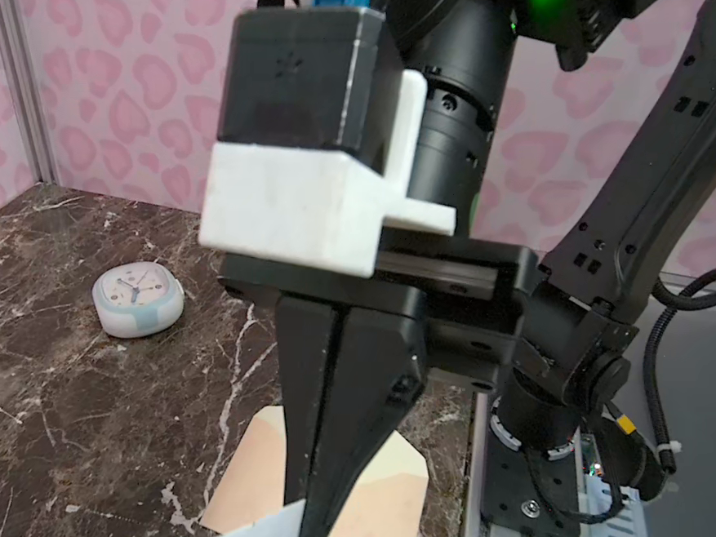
Operator: Estimate how far the spot at pixel <474, 425> lies from the spot at pixel <235, 178> in the physical scene. I need it in inches. Return JSON.
Robot: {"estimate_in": 18.4}
Operator: Give me the depth of the spot at pixel <474, 425>. I need it in inches. Return JSON.
Robot: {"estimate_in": 20.9}
Operator: At what distance from the camera does the spot at pixel <418, 380> appear, in inches? Return JSON.
Robot: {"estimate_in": 6.8}
Operator: camera to the spot at pixel <235, 178> distance pls
I need it in inches. Return JSON.
Robot: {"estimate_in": 4.3}
Operator: depth of the spot at pixel <194, 317>
I need it in inches. Return JSON.
Robot: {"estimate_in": 24.0}
Operator: how far apart the spot at pixel <73, 161> and the spot at pixel <380, 375>
I need it in inches. Return JSON.
Robot: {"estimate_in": 34.7}
